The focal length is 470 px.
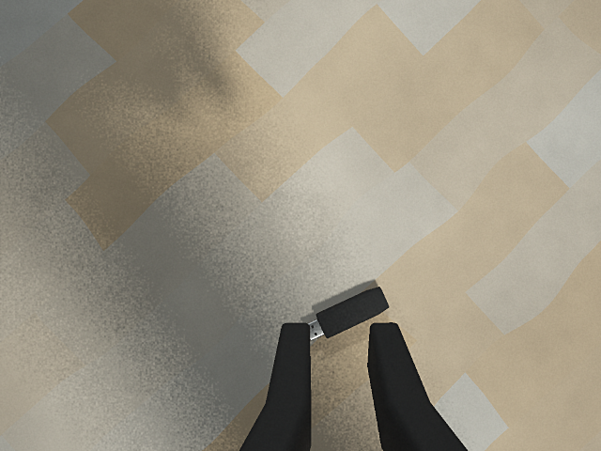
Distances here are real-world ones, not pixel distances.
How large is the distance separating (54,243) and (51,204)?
0.059 feet

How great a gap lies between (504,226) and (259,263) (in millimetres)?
119

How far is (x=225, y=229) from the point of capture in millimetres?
220

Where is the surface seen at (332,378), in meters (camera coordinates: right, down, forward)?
(0.015, 0.071, 0.221)

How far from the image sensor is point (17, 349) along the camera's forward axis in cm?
21.2

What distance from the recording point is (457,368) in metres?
0.226

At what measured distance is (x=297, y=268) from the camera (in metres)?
0.221

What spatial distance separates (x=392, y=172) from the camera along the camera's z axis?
22.6 cm

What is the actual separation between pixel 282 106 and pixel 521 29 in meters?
0.124

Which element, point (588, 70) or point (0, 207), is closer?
point (0, 207)

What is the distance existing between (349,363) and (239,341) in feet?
0.172

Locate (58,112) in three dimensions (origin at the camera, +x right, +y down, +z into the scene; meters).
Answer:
(-0.110, -0.052, 0.216)

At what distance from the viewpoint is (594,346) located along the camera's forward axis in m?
0.230

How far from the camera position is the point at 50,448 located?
212mm

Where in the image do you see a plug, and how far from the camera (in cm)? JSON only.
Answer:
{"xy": [348, 313], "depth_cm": 21.7}

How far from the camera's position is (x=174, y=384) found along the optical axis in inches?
8.52
